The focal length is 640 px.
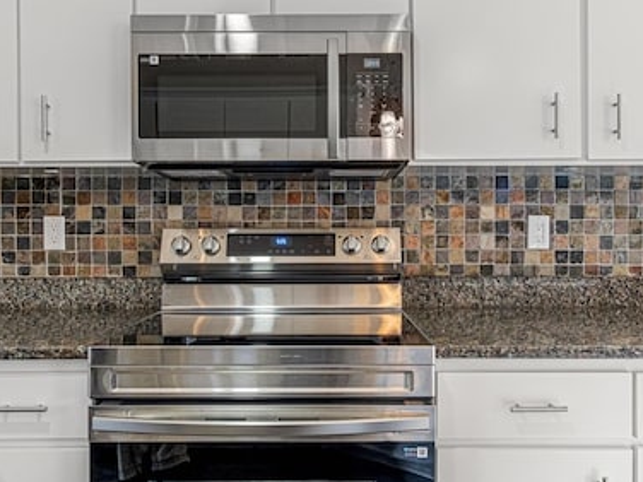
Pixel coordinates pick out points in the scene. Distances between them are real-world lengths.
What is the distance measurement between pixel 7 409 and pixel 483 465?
1.15 m

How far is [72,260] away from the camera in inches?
85.9

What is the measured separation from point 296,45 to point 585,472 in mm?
1316

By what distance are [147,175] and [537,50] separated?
129 centimetres

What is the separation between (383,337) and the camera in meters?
1.66

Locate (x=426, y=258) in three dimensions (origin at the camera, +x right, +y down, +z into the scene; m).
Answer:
(0.35, 0.06, 2.18)

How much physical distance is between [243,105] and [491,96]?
27.9 inches

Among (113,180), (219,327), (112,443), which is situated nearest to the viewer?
(112,443)

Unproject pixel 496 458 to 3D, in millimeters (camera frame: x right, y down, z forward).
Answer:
(422, 524, 1565)

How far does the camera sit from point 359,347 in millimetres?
1519

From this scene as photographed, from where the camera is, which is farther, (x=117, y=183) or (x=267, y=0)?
(x=117, y=183)

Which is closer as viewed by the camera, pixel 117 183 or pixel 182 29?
pixel 182 29

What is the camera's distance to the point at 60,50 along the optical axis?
72.2 inches

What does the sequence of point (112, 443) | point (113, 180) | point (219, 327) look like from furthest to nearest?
point (113, 180)
point (219, 327)
point (112, 443)

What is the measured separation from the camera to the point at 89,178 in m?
2.16

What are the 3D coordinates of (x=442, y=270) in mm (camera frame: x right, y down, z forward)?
(406, 100, 2177)

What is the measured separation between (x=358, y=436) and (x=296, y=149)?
0.77 metres

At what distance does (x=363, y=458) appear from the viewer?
4.91 feet

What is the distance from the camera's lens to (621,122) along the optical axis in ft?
6.03

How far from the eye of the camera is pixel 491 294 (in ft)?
7.09

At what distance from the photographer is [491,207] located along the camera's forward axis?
7.14 feet

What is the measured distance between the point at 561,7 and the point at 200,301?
136 cm

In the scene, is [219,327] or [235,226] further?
[235,226]
